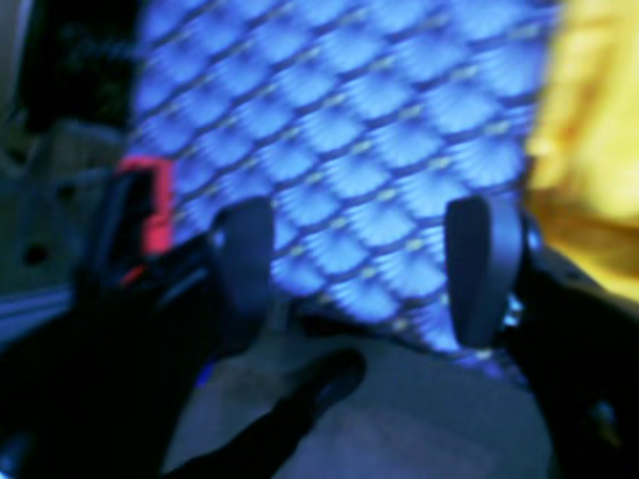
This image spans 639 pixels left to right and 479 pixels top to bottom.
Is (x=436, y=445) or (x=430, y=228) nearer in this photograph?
(x=430, y=228)

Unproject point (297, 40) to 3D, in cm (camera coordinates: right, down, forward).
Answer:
(-1.0, -10.1, 18.7)

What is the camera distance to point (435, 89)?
0.160m

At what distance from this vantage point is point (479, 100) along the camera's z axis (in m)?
0.153

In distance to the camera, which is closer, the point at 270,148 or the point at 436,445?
the point at 270,148

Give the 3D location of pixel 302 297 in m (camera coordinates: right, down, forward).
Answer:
(-0.008, 0.031, 0.194)

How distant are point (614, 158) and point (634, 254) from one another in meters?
0.040

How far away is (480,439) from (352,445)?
36.4cm

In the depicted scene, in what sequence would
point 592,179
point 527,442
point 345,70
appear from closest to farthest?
1. point 592,179
2. point 345,70
3. point 527,442

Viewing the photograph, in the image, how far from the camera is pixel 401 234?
17.1cm

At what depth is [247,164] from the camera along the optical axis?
0.669 ft

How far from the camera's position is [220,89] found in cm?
20.7

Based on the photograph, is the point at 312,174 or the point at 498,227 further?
the point at 312,174

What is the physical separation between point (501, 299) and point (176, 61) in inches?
8.59

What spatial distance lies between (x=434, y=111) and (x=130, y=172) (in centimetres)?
16.9

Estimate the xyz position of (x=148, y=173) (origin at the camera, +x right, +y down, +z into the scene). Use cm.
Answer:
(-9.7, -3.8, 22.1)

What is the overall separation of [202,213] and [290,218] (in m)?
0.056

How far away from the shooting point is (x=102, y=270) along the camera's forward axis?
0.678ft

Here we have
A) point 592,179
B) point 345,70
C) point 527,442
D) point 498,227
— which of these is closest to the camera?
point 498,227

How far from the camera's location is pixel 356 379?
102.7 cm

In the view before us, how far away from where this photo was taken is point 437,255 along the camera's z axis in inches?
6.48

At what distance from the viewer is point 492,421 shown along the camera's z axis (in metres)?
0.863

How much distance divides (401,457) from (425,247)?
1.021 metres
